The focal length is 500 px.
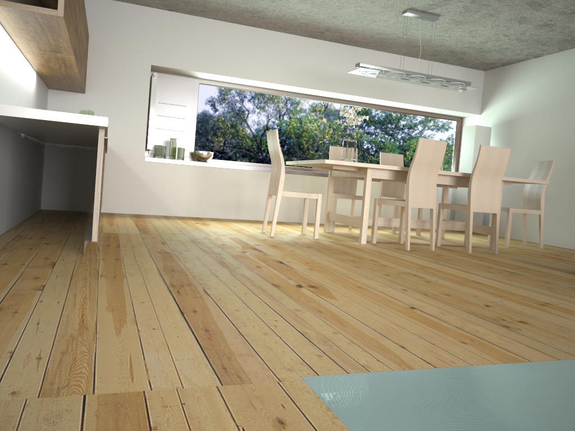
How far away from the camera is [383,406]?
1.21 m

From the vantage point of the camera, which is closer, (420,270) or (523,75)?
(420,270)

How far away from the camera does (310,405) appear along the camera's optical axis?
1.18 meters

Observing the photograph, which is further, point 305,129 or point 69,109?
point 305,129

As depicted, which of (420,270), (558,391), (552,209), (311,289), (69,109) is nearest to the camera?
(558,391)

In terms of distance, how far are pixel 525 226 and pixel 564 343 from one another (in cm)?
452

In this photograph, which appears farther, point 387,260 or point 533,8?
point 533,8

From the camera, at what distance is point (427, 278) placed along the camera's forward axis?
10.1 ft

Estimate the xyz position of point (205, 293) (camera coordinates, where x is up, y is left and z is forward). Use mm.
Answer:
(-415, 364, 2215)

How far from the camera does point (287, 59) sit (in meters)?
6.48

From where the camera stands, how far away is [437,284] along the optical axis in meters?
2.90

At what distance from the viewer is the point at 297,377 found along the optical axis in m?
1.35

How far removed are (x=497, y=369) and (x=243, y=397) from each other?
2.71 ft

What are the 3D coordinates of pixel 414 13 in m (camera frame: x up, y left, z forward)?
(1.99, -1.35, 5.28)

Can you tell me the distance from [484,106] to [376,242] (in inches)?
150

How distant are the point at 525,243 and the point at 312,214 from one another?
2.66 meters

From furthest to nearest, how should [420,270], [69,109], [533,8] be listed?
[69,109], [533,8], [420,270]

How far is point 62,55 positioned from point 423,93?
504cm

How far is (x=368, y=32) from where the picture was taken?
20.1 ft

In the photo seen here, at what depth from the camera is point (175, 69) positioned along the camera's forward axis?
608 cm

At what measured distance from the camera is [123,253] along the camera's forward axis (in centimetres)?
309

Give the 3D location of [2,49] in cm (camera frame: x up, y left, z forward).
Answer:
(95, 179, 313)

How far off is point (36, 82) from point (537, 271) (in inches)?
183
